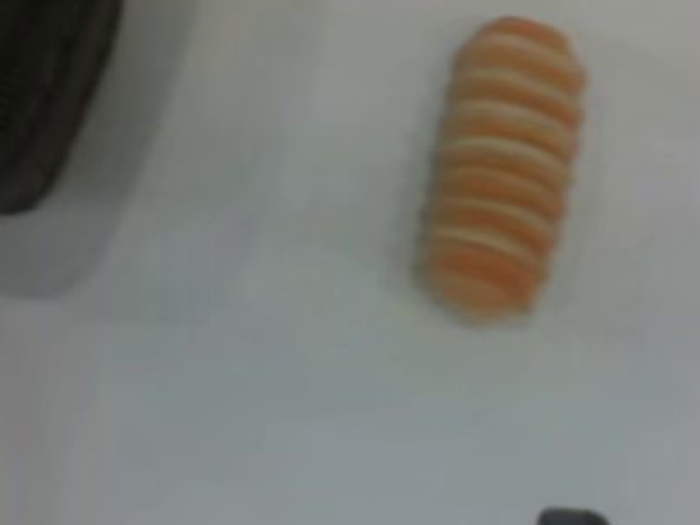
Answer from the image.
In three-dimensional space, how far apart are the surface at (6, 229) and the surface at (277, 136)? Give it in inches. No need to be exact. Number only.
5
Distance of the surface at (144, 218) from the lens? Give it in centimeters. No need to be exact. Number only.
51
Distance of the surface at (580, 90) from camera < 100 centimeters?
Yes.
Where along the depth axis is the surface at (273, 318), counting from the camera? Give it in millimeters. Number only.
490
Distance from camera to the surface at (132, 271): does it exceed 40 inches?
No.
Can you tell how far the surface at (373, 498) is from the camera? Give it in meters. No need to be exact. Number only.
0.46
